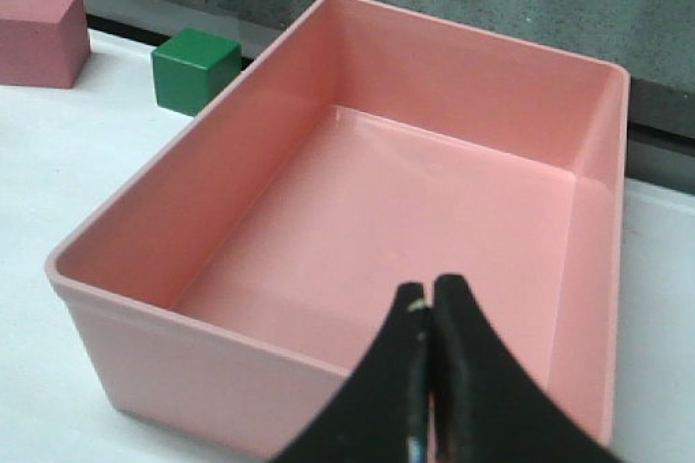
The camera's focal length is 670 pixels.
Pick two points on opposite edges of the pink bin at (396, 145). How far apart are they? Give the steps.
Physical size ≈ 25.3 cm
Edges: (93, 215), (619, 240)
Size in the image = sqrt((619 - 93)^2 + (240 - 215)^2) = 527 px
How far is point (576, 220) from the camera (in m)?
0.476
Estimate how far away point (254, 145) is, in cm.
43.9
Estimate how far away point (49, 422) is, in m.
0.328
